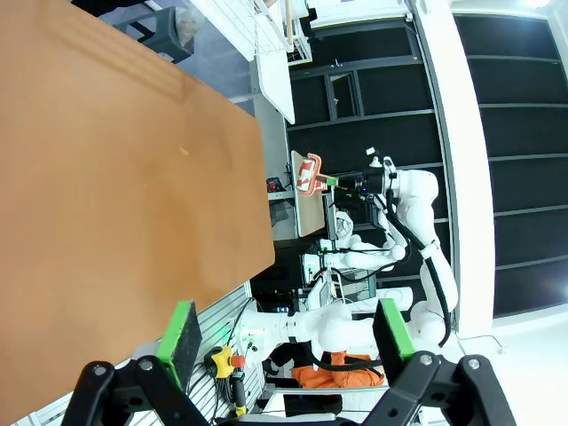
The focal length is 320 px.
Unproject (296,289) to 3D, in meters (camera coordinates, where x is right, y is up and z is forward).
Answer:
(0.084, -0.463, 2.035)

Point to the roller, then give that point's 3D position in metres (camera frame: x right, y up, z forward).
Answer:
(308, 173), at (0.079, 0.142, 1.026)

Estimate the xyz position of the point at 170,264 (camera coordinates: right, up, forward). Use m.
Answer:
(-0.230, -0.096, 0.624)

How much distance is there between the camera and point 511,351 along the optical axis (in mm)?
2636

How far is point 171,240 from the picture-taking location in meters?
0.638

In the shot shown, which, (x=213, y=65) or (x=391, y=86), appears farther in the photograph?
(x=391, y=86)

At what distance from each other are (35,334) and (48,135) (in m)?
0.266

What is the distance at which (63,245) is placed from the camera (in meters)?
0.372

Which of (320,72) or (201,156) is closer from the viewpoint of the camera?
(201,156)

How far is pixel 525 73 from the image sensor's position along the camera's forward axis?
2.815m

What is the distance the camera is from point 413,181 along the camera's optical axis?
3.076 ft

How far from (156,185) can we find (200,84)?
14.77 inches

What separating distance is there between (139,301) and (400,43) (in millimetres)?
3918

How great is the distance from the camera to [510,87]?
9.494 feet

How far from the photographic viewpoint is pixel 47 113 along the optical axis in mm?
348

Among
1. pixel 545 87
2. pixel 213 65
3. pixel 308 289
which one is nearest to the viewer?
pixel 308 289

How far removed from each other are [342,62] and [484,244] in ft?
8.715

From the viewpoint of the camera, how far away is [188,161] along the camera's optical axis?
0.736 metres
